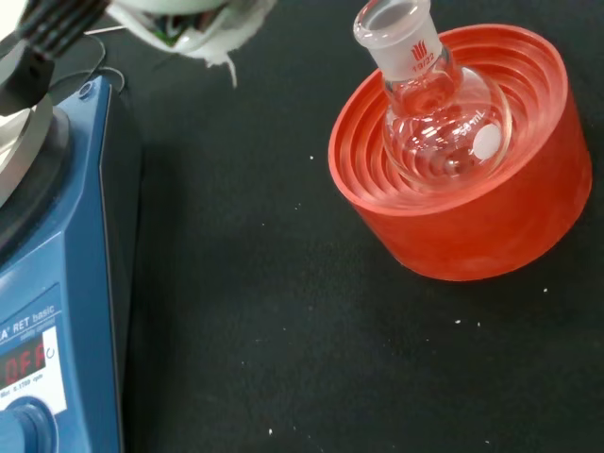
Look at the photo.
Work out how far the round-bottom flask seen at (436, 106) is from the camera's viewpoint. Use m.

0.209 metres

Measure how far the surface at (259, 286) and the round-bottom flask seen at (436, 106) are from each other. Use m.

0.131 metres

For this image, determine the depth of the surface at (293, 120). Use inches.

13.9 inches

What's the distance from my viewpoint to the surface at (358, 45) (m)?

0.362 metres

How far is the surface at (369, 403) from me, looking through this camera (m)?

0.225 metres

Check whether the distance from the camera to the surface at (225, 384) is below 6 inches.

No

